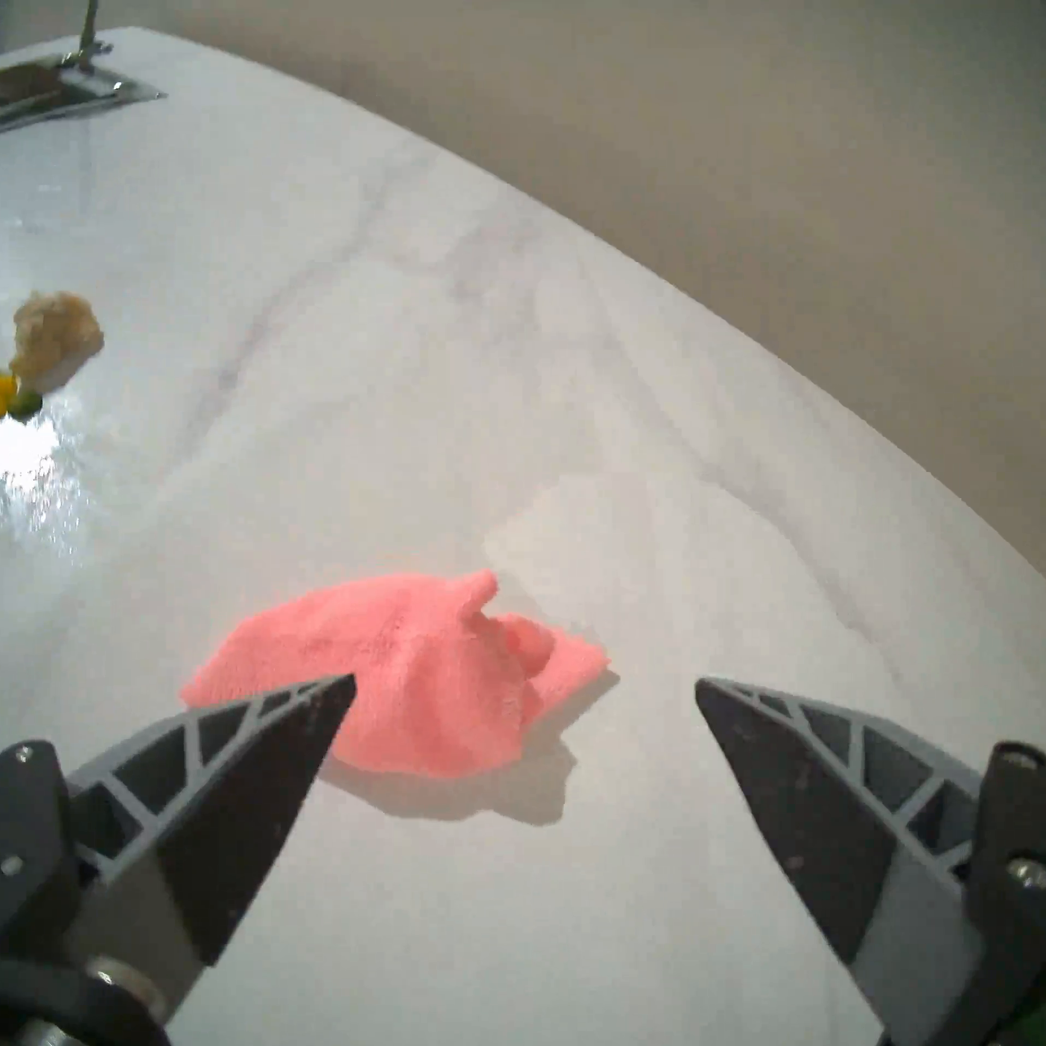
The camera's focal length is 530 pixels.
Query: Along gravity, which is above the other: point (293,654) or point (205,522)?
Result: Point (293,654) is higher.
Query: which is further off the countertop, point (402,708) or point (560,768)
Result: Point (402,708) is higher.
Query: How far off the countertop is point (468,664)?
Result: Its height is 0.043 m.
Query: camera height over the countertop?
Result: It's 0.236 m up.
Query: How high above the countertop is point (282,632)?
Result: It's 0.023 m up.
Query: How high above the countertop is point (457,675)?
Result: Its height is 0.040 m.
